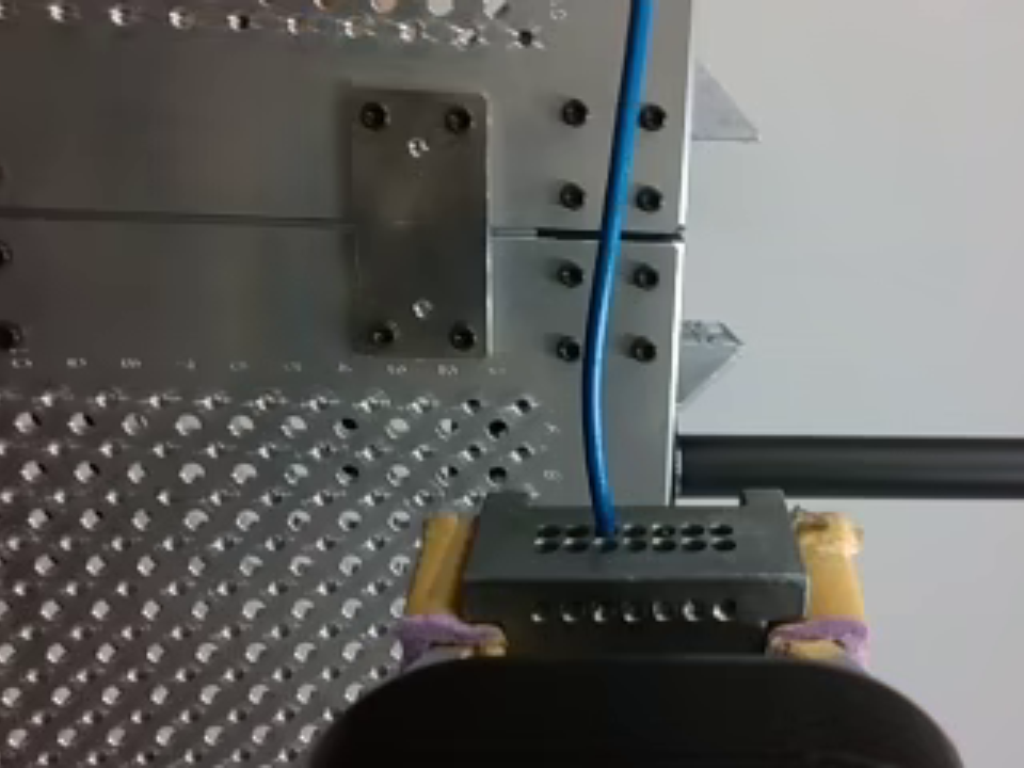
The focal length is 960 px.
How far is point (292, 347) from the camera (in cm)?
38.0
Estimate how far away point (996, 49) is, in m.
0.400
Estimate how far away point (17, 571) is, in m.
0.394
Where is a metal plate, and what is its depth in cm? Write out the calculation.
Location: (414, 225)
Opposite edges: (416, 91), (416, 356)
Apparent size = 356 - 91 = 265 px
Physical size ≈ 9.9 cm
Depth = focal length · physical size / apparent size = 960 · 9.9 / 265 = 35.9 cm
